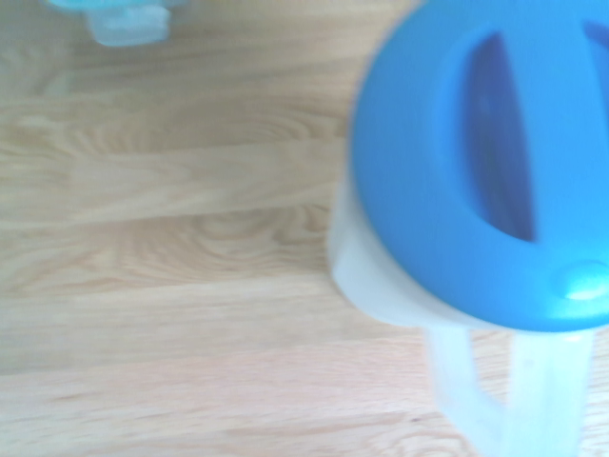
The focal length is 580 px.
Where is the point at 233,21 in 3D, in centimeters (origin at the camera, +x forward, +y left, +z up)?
(45.0, 5.6, 15.7)

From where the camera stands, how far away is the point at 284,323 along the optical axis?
41.0cm

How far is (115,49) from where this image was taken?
17.41 inches

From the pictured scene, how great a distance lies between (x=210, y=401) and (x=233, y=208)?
0.446ft

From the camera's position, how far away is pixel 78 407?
39.6 cm

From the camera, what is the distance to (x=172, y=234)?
418 millimetres

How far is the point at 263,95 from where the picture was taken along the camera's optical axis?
440 millimetres

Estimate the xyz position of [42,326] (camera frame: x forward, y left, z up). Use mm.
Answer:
(404, 183, -71)

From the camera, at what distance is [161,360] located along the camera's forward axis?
40.3 cm

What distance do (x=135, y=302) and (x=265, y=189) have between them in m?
0.122

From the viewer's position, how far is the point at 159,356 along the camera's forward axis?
0.403 m

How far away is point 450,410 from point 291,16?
0.314m

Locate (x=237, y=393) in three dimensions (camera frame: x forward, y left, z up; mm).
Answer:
(401, 47, -118)

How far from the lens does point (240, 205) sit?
0.424 m

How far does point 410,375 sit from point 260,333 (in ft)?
0.360

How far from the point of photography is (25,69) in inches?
17.19

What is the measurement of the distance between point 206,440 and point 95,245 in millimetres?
157

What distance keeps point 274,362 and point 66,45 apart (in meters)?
0.284
